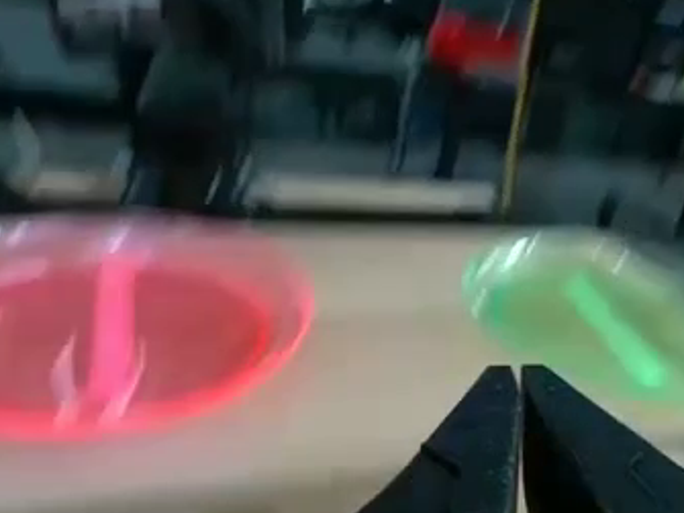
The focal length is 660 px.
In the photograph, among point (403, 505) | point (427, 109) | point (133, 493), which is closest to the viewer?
point (403, 505)

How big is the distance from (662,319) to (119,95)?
0.80m

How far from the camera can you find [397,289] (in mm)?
335

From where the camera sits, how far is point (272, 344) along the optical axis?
10.96 inches

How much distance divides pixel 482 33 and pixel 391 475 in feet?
8.43

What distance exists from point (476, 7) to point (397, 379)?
2734 mm

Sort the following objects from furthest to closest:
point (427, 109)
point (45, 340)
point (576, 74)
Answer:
point (427, 109), point (576, 74), point (45, 340)

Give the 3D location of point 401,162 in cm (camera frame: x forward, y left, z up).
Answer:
(339.2, -31.2, 47.8)

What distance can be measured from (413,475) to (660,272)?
35.2 centimetres

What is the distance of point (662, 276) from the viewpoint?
0.36 meters

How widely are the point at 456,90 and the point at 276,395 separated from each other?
230.3cm

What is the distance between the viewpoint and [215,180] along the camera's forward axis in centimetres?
70.1

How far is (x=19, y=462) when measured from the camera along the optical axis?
0.698 ft

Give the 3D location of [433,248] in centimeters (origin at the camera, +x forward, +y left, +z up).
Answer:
(38.7, -5.5, 0.5)

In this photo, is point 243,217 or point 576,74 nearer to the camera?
point 243,217

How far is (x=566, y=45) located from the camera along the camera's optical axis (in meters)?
2.15

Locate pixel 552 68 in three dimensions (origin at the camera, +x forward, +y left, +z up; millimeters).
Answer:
(2190, -717, 643)

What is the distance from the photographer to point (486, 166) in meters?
3.12

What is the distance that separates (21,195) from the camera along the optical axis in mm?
653

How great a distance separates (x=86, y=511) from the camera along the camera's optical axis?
201mm

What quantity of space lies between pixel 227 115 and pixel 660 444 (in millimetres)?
535

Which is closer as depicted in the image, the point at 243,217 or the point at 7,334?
the point at 7,334

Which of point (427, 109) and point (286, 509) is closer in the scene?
point (286, 509)
